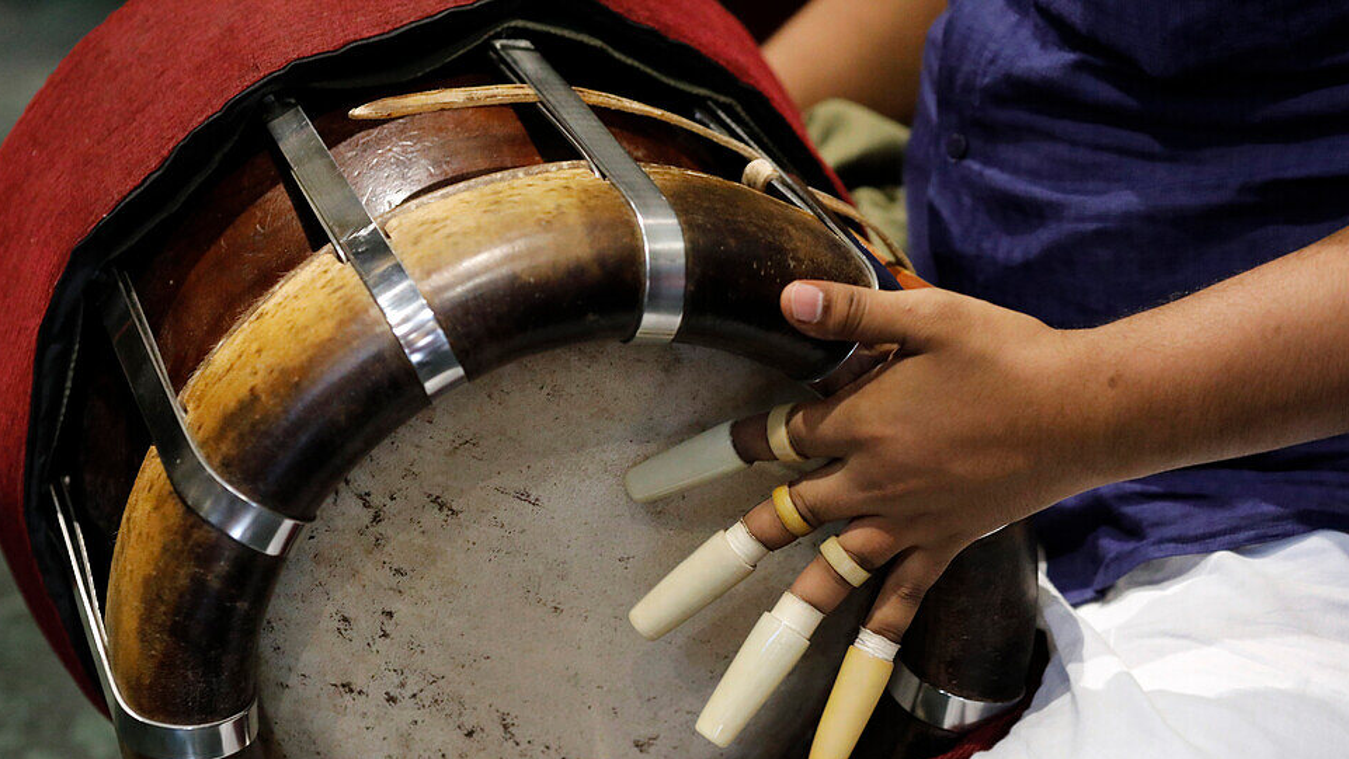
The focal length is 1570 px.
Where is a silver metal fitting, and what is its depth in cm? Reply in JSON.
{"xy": [362, 246], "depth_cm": 59.1}
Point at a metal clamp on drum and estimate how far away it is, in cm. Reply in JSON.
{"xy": [622, 178], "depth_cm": 62.0}
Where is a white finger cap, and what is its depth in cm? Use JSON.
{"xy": [758, 668], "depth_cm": 64.2}
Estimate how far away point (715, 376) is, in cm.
67.0
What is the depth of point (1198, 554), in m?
0.73
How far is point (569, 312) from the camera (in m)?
0.60
